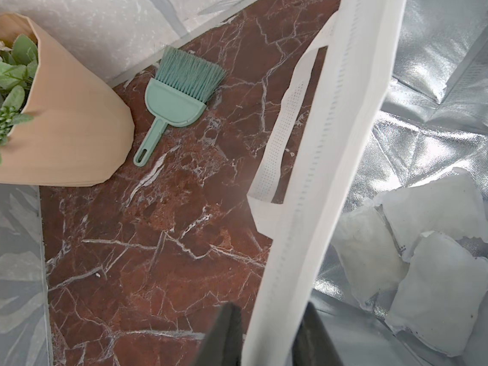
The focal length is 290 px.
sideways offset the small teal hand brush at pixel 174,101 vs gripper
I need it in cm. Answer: 15.0 cm left or so.
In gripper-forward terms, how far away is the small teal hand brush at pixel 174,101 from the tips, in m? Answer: Roughly 0.395 m ahead of the tips.
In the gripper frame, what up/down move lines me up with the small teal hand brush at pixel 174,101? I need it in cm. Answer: You'd move 5.2 cm down.
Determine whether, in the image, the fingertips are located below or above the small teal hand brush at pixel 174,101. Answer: In the image, the fingertips are below the small teal hand brush at pixel 174,101.
